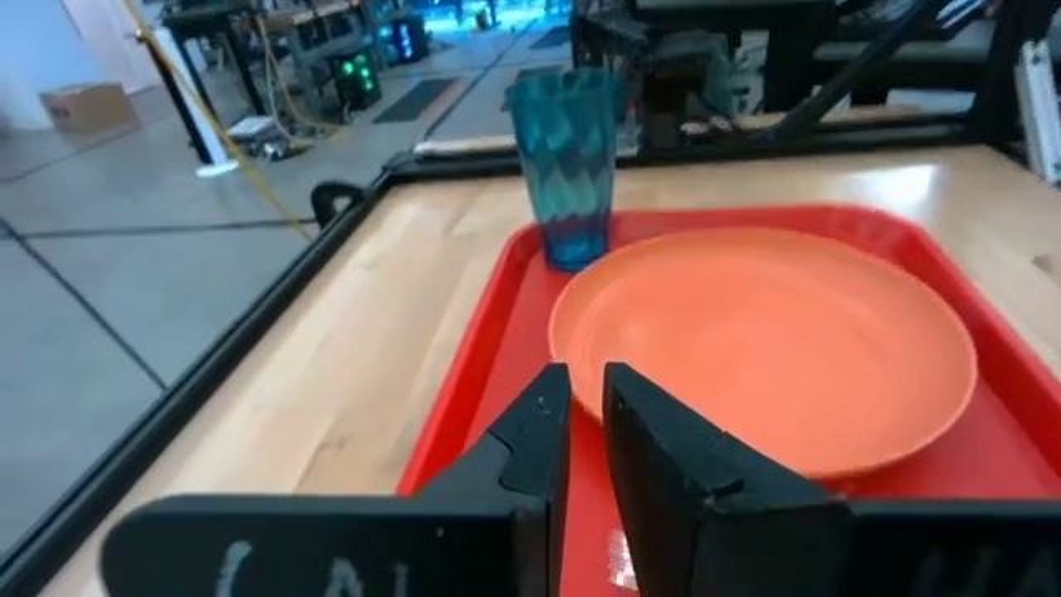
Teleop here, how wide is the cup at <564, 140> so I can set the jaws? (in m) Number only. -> 0.076
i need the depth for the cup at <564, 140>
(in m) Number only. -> 0.419
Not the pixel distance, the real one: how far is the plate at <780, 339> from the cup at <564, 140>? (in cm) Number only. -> 21.8
